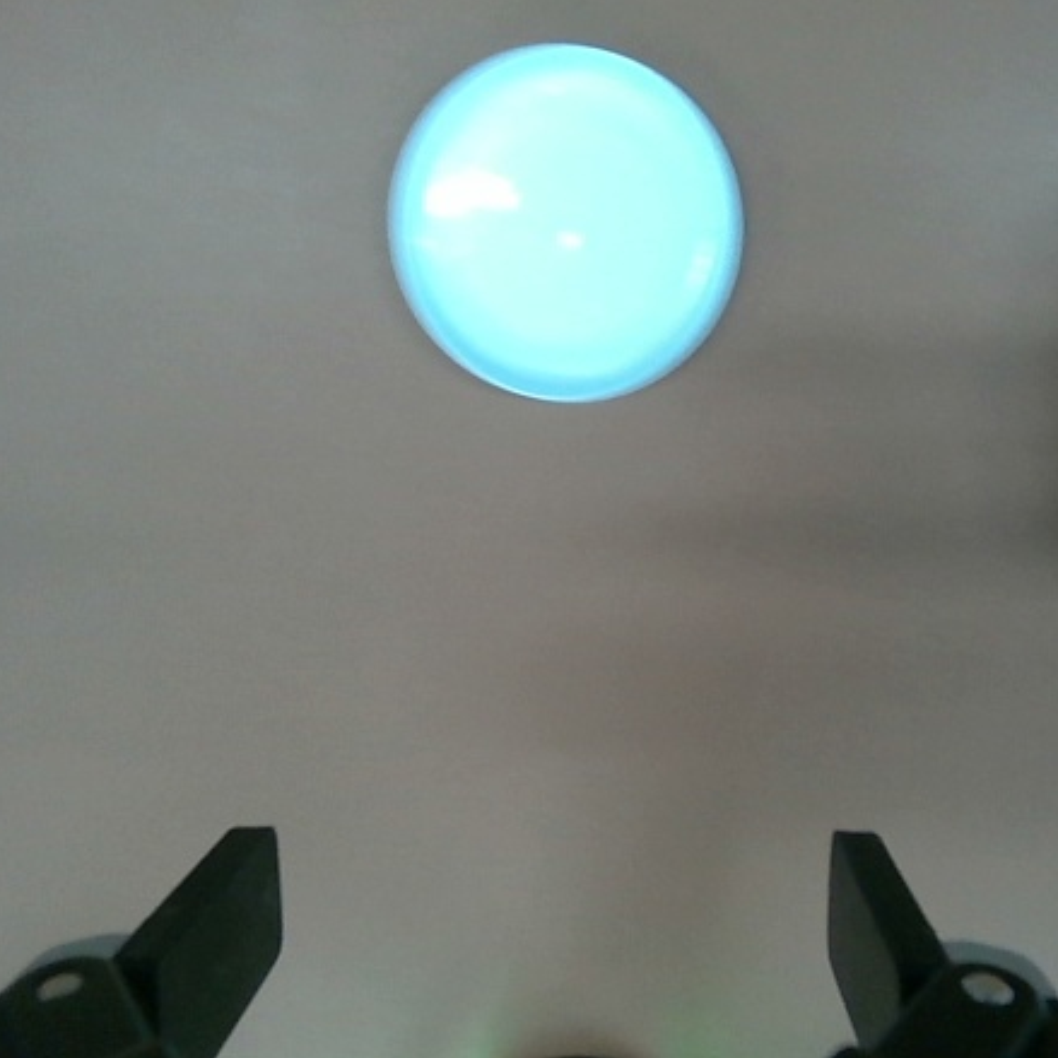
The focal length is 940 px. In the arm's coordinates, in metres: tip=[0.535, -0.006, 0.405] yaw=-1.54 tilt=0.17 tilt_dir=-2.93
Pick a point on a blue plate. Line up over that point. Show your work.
Blue plate: pixel (562, 218)
Going straight down, the gripper lands at: (572, 464)
Gap right in the image ≈ -0.002 m
Gap up in the image ≈ 0.142 m
Image right, in the arm's axes = (cos(yaw), sin(yaw)) = (cos(-1.54), sin(-1.54)) = (0.031, -1.000)
Image up, in the arm's axes = (-sin(yaw), cos(yaw)) = (1.000, 0.031)
Move = gap right · image right + gap up · image up = -0.002 · (0.031, -1.000) + 0.142 · (1.000, 0.031) = (0.142, 0.006) m
Target = tip + move = (0.535, -0.006) + (0.142, 0.006) = (0.677, 0.000) m
Length of the move = √(0.142² + 0.006²) = 0.142 m
Lined up to begin with (within 0.02 m)? 0.142 ≥ 0.02, so no
